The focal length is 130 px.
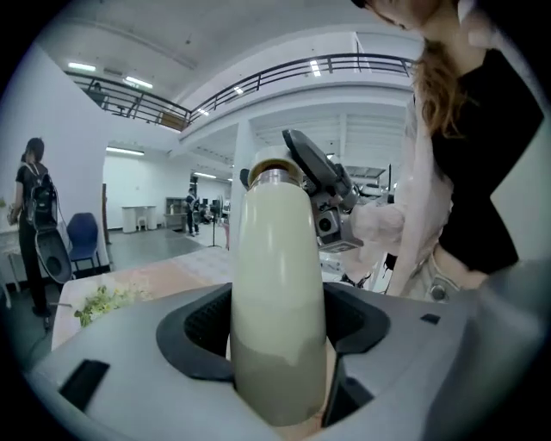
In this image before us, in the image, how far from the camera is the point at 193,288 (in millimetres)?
322

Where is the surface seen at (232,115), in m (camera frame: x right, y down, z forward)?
(-0.769, -1.850, 1.896)

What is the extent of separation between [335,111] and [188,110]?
4.050 meters

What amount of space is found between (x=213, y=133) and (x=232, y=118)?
54.0 centimetres

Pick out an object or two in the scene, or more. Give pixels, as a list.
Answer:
- bottle (275, 283)

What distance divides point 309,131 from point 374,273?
8.846 ft

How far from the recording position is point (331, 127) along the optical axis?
203.9cm

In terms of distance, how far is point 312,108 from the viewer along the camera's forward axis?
1377 mm

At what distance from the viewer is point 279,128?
2355 millimetres

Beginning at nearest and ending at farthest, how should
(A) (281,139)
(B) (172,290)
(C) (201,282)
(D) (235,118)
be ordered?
(B) (172,290) < (C) (201,282) < (D) (235,118) < (A) (281,139)

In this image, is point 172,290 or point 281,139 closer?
point 172,290

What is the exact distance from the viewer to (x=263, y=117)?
1.710m

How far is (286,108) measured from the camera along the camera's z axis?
1.466 metres

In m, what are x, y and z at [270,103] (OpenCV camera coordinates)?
(-0.078, -1.719, 1.553)

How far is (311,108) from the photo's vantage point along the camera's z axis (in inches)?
54.52

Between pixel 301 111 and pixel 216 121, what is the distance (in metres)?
1.704

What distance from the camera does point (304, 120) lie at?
6.434ft
